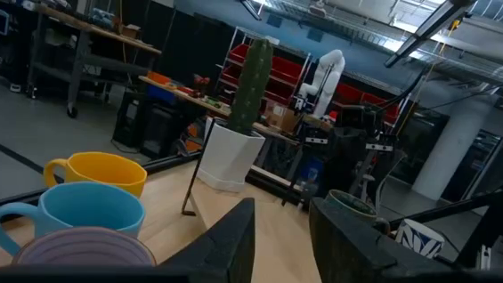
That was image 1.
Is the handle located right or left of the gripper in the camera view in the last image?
left
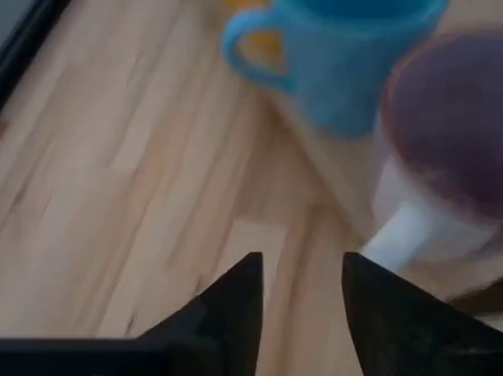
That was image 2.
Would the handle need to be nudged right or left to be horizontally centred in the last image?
left
